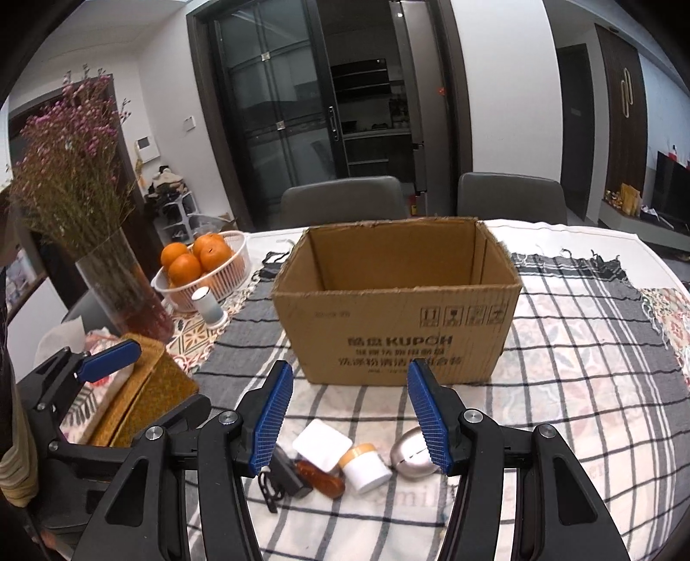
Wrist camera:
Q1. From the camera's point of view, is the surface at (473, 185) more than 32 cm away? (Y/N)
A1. Y.

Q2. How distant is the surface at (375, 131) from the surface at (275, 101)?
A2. 196.0 cm.

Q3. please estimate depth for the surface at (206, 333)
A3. 45.1 cm.

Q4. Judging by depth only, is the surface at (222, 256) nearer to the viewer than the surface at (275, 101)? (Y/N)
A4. Y.

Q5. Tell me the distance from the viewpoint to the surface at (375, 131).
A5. 283.4 cm.

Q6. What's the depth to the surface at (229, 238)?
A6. 65.0 cm.

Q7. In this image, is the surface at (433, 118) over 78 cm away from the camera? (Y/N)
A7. Y.

